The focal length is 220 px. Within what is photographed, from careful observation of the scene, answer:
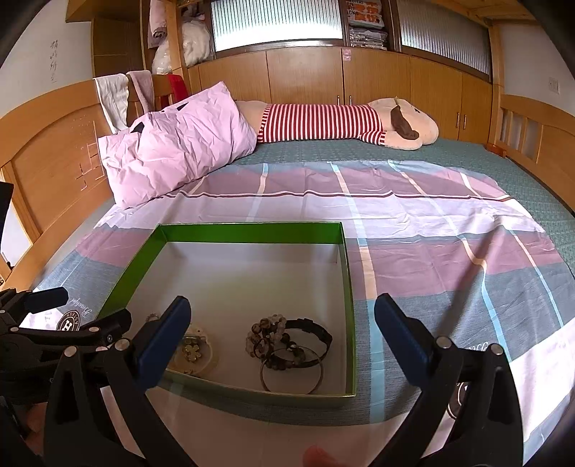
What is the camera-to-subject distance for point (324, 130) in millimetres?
846

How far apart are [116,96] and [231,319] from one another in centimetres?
83.7

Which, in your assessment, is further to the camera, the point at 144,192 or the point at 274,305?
the point at 144,192

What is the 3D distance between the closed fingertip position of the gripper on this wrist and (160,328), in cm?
7.7

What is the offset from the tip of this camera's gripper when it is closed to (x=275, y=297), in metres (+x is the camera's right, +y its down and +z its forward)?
(-0.011, 0.045, 0.148)

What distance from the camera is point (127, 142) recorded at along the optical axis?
53.1 cm

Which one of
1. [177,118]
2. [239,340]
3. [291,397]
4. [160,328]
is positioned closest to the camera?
[160,328]

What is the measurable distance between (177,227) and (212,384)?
0.781 feet

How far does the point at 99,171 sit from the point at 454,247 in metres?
0.955

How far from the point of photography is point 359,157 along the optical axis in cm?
68.4

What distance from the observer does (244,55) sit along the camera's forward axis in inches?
33.57

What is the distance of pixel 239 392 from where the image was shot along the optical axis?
0.136 metres

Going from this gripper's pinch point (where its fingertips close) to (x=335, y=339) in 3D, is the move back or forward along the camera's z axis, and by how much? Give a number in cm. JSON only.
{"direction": "forward", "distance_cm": 9.0}

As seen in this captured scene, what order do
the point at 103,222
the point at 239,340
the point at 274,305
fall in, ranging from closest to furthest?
1. the point at 239,340
2. the point at 274,305
3. the point at 103,222

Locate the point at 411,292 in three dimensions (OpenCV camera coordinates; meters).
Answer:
(0.171, 0.078, 0.254)

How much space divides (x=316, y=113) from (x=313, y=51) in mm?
400

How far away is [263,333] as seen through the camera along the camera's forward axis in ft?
0.676

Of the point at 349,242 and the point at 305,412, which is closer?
the point at 305,412

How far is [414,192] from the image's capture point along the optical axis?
461 millimetres

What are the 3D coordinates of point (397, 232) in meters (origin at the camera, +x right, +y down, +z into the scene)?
(0.201, -0.003, 0.355)

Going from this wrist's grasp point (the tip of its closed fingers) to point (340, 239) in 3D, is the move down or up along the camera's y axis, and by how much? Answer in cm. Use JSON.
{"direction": "up", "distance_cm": 2.9}

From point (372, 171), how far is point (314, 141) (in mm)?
400

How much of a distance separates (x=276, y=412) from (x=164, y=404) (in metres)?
0.124

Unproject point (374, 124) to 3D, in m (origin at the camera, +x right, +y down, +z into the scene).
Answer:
(0.375, -0.456, 0.784)

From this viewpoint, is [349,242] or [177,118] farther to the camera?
[177,118]

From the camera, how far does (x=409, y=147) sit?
718 millimetres

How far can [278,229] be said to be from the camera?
28.7 centimetres
